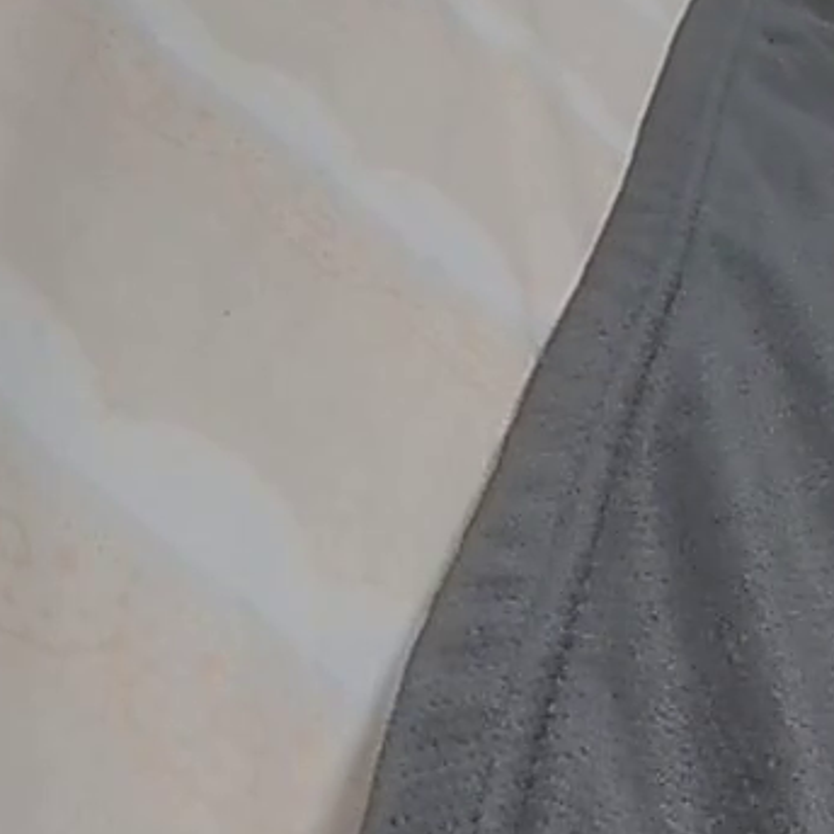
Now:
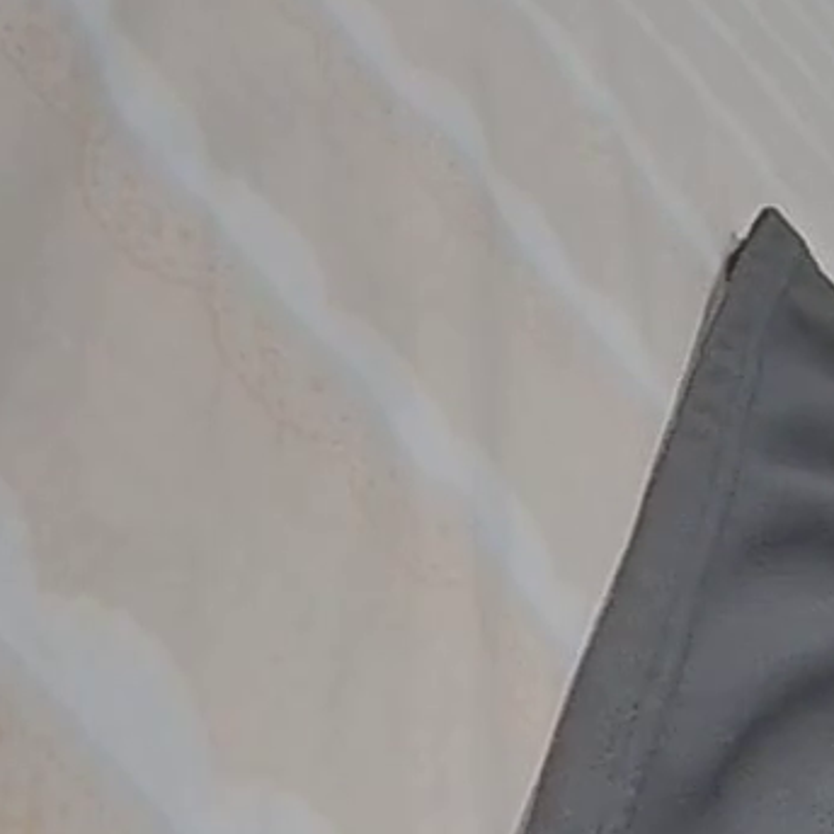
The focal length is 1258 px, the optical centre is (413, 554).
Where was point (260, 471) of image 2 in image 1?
[349, 8]
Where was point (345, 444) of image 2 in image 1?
[410, 6]
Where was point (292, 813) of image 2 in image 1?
[410, 180]
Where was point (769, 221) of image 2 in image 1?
out of view
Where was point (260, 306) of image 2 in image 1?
out of view
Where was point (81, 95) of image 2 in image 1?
out of view
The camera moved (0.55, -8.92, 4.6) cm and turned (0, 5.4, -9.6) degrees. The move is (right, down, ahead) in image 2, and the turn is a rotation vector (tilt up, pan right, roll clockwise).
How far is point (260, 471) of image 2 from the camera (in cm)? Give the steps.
Match in image 1: (349, 8)
Lens distortion: too large to triangulate
Depth by eye ≈ 16.8 cm
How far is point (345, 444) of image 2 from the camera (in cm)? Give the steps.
Match in image 1: (410, 6)
Lens distortion: too large to triangulate
Depth by eye ≈ 18.3 cm
